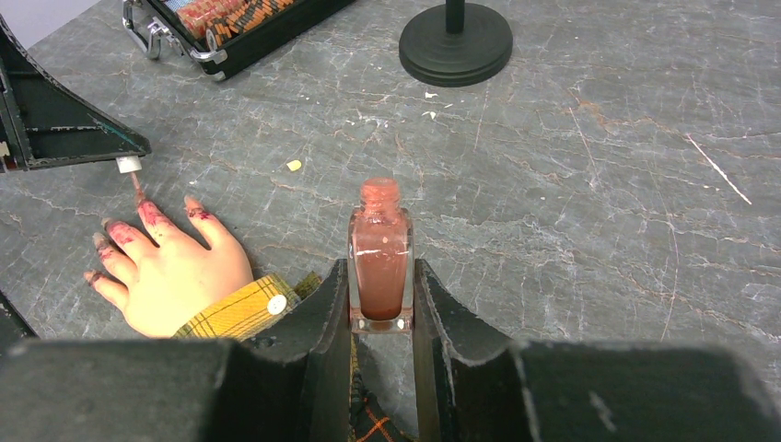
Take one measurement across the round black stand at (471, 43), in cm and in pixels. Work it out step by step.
Real span ≈ 10.7 cm
Edges: (399, 43), (512, 43)
Apparent span = 512 − 399 = 113 px
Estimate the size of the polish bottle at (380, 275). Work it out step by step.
Real span ≈ 4.8 cm
Edges: (380, 178), (380, 332)
Apparent span = 332 − 178 = 154 px
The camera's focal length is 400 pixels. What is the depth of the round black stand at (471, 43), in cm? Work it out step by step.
Depth = focal length × real span / apparent span = 400 × 10.7 / 113 = 37.9 cm
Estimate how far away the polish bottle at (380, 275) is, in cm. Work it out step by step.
Depth = focal length × real span / apparent span = 400 × 4.8 / 154 = 12.5 cm
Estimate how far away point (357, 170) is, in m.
0.34
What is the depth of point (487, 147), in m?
0.33
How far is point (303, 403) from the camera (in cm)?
5.6
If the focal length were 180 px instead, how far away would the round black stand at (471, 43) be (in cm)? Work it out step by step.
Depth = focal length × real span / apparent span = 180 × 10.7 / 113 = 17.0 cm
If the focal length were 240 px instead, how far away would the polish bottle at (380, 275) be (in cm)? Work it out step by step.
Depth = focal length × real span / apparent span = 240 × 4.8 / 154 = 7.5 cm
